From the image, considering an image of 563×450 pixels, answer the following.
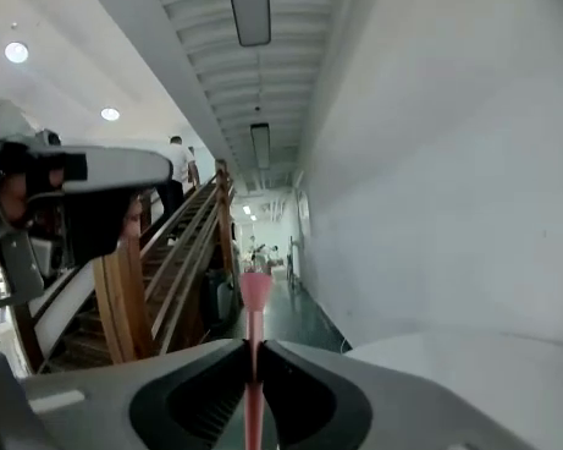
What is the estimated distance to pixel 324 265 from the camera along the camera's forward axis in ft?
7.387

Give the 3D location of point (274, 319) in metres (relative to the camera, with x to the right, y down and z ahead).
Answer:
(-0.076, 1.292, 2.309)

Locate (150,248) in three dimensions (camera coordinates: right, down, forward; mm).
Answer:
(-744, 120, 887)

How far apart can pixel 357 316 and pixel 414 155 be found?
1.142 meters

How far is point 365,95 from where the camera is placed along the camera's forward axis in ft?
3.073

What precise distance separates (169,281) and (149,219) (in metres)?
2.527

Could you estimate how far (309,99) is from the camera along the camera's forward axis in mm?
2014

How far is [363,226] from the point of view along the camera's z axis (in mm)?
1201

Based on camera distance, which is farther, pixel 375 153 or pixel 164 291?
pixel 164 291

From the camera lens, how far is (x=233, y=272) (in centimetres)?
274.6

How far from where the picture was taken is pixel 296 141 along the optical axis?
3006mm

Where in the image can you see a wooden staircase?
(144, 269)

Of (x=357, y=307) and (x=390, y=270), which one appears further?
(x=357, y=307)

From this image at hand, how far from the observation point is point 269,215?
4.225 meters

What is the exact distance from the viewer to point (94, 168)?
8.3 cm

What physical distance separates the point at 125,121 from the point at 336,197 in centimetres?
339.3

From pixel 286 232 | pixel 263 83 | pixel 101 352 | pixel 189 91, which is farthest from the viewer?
pixel 286 232

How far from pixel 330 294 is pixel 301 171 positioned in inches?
84.20
